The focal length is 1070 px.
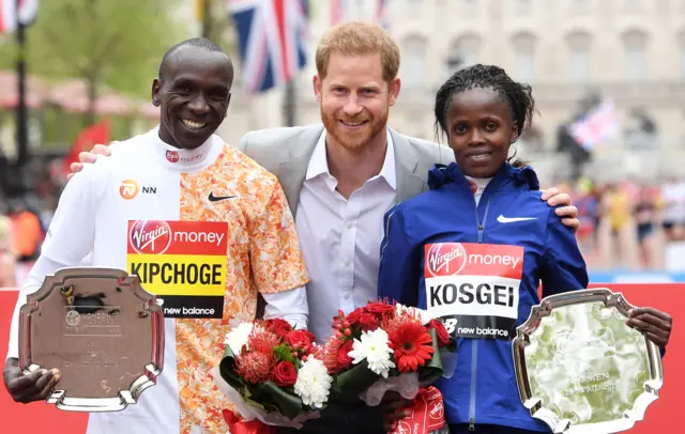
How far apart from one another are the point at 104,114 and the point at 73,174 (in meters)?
32.8

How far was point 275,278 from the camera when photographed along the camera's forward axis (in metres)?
3.99

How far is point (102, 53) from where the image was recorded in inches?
1220

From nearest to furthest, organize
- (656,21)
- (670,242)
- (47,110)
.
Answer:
(670,242) < (47,110) < (656,21)

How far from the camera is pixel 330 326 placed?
4.46m

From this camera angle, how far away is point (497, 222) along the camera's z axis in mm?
3916

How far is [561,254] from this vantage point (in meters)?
3.93

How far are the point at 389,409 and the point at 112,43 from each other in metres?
28.6

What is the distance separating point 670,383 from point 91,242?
280cm

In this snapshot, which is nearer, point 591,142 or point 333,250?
point 333,250

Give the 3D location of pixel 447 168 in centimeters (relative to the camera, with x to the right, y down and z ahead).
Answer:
(40, -19, 412)

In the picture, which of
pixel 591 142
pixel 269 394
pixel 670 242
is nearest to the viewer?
pixel 269 394

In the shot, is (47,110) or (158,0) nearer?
(158,0)

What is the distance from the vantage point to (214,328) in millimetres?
3832

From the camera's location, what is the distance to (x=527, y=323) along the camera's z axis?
362 cm

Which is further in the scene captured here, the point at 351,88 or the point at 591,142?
the point at 591,142

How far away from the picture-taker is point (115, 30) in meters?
30.5

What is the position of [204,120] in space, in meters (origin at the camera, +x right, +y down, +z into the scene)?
(-0.50, -0.35, 3.87)

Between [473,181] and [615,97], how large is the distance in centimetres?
6770

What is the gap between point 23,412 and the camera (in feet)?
16.9

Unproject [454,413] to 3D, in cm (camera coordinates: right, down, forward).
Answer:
(39, 68, 372)

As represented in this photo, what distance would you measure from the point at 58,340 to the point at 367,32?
174 centimetres

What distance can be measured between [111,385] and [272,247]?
0.77 m
